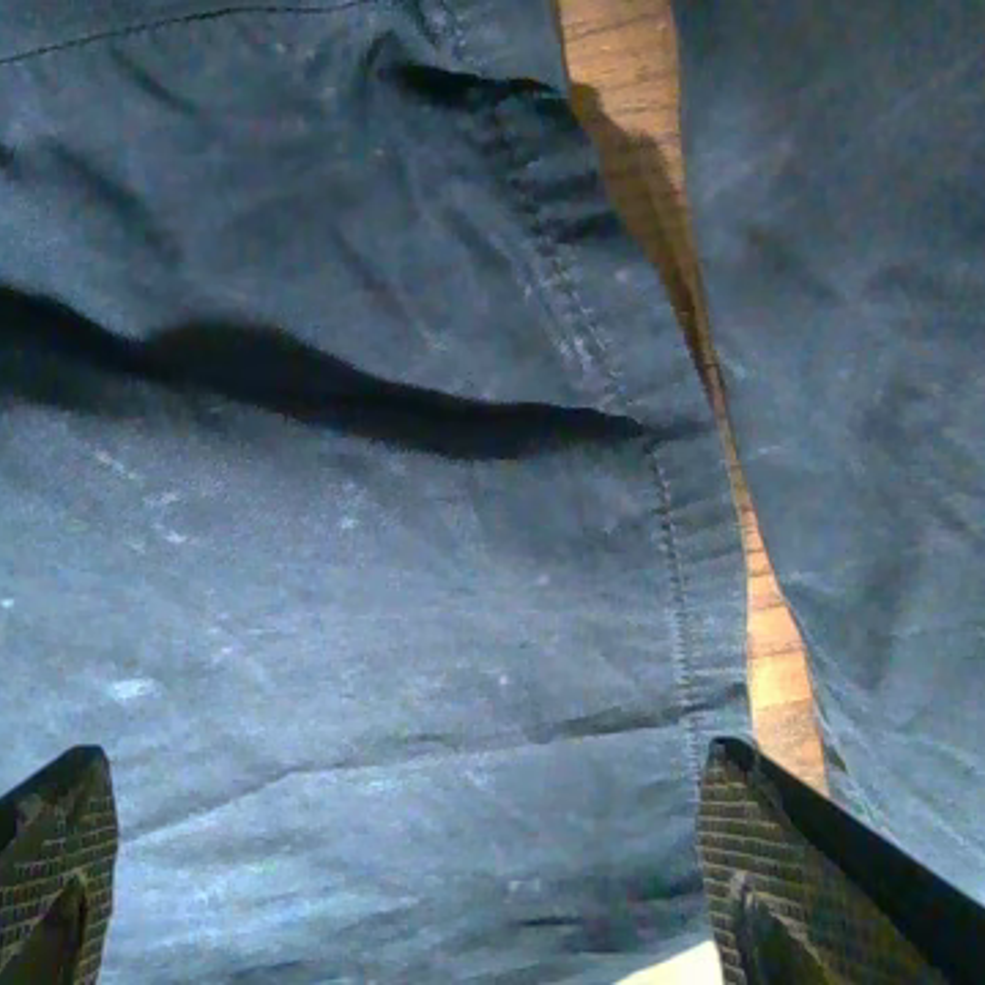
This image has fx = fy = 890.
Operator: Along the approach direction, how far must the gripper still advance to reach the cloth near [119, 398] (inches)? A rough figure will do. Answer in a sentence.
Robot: Along where the gripper points, the separation between its tips and the cloth near [119, 398] is 3 in.
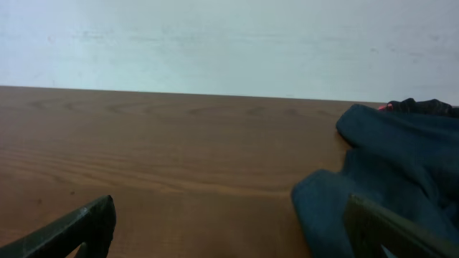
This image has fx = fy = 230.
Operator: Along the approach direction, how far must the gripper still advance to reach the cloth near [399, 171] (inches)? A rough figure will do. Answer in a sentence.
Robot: Along where the gripper points, the separation between its tips and the cloth near [399, 171] is 7 in.
